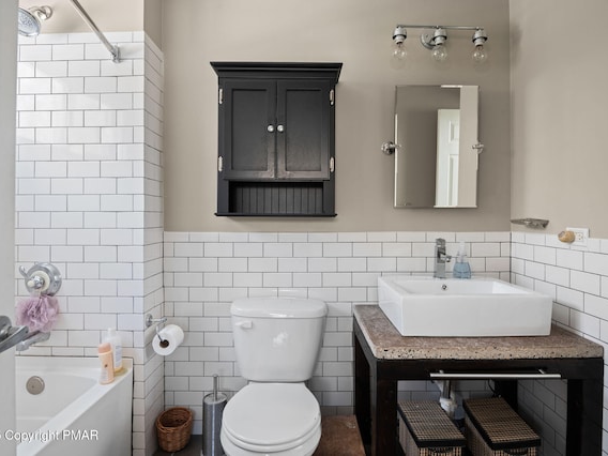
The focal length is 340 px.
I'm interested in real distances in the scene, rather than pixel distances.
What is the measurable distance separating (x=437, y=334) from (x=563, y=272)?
2.19 ft

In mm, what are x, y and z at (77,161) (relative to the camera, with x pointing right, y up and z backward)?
(-1132, 335, -1716)

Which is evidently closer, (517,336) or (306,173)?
(517,336)

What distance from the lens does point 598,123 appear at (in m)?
1.32

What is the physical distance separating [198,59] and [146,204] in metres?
0.88

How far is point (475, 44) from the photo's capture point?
1817 mm

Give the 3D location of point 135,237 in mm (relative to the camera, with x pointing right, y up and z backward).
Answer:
(-839, -45, -1708)

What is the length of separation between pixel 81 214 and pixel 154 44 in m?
0.97

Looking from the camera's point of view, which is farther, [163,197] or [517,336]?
[163,197]

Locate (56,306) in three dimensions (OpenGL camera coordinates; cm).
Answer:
(-123, -39, -171)

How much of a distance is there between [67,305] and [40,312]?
4.4 inches

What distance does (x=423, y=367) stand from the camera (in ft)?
4.19

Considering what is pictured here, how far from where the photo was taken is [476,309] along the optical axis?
54.5 inches

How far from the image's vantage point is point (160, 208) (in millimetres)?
1898

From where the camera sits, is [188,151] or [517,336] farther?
[188,151]

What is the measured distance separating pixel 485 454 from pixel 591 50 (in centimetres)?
177

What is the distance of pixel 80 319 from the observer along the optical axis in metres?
1.72

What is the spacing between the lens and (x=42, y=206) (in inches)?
67.7

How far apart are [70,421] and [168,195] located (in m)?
1.12

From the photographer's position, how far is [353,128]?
1929mm

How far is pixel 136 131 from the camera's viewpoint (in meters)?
1.71
